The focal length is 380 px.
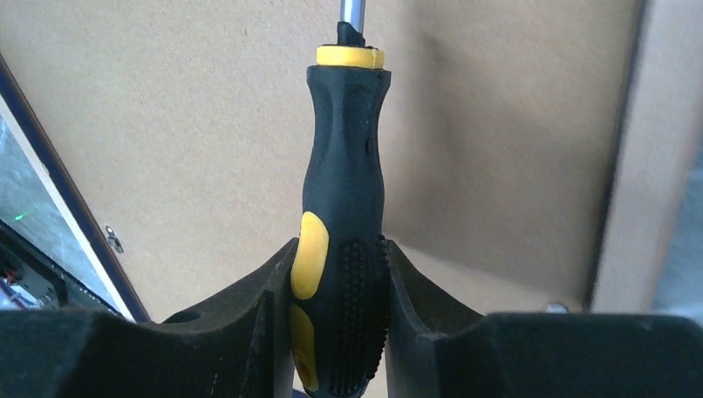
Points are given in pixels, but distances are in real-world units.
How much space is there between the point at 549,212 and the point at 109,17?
20.0 centimetres

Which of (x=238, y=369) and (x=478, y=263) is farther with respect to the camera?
(x=478, y=263)

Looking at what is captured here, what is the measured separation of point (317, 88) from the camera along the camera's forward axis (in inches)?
3.76

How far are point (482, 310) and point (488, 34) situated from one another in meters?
0.110

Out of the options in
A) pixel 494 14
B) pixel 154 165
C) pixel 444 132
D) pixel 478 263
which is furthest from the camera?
pixel 154 165

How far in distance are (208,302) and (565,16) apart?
116mm

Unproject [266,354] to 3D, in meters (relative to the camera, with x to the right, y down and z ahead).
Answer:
(-0.019, 0.035, 0.084)

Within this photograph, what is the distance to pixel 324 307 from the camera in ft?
0.334

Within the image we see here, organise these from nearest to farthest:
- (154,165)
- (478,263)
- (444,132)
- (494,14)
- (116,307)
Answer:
(494,14), (444,132), (478,263), (154,165), (116,307)

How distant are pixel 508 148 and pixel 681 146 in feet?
0.146

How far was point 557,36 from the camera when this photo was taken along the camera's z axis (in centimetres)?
10.3

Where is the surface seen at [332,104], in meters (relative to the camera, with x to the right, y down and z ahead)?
(-0.005, -0.024, 0.095)

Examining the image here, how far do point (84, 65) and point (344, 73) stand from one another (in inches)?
6.76

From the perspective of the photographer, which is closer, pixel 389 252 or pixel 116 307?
pixel 389 252

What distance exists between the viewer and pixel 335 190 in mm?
98

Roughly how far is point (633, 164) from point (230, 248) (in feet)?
0.618

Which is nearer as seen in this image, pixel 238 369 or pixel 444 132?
pixel 238 369

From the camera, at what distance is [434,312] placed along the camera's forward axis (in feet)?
0.252

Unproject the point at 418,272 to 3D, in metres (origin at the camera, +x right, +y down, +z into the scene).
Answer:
(0.019, 0.020, 0.105)

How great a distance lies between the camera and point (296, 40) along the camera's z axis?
0.137 metres

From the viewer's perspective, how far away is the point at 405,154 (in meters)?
0.140

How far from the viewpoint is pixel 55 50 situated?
0.649 feet

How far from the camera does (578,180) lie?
120 mm
